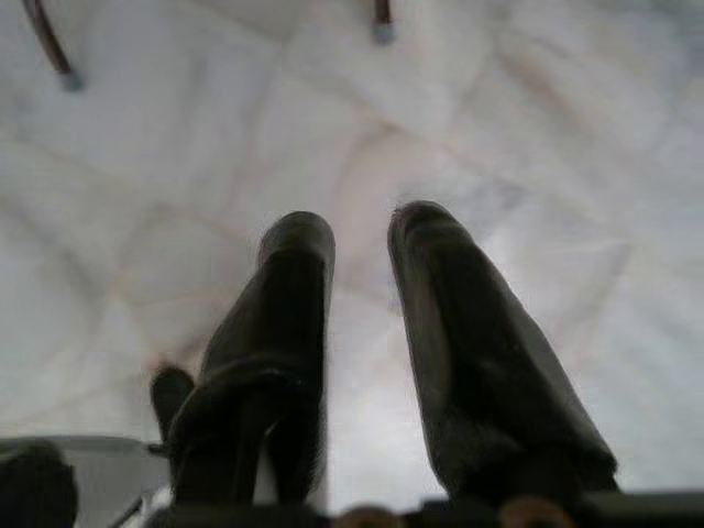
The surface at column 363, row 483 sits 24.9 inches from the camera.
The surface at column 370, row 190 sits 24.9 inches from the camera.
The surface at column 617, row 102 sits 28.3 inches from the camera.
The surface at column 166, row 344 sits 25.1 inches from the camera.
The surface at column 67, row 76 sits 25.7 inches from the camera.
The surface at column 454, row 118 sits 24.9 inches from the camera.
